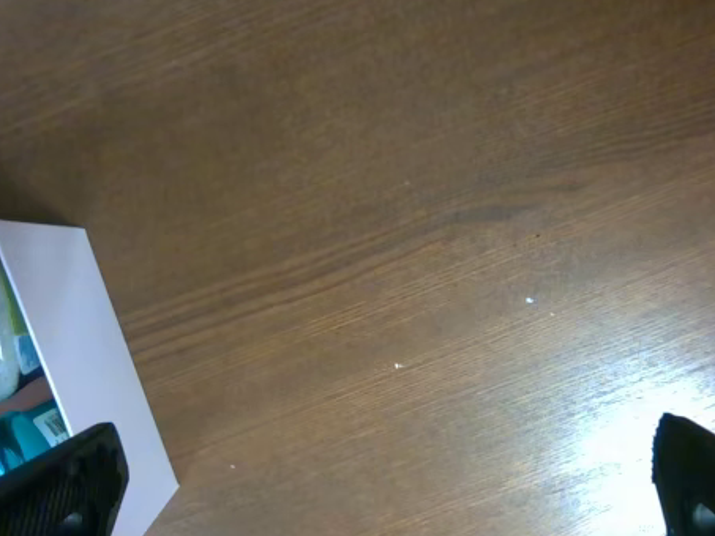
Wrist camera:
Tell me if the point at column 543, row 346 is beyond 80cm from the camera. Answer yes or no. no
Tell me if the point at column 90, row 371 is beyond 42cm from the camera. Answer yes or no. no
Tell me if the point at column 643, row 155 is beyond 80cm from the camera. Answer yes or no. no
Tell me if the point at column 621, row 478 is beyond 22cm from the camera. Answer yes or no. yes
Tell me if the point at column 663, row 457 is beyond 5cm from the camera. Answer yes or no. yes
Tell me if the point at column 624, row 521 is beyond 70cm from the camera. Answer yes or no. no
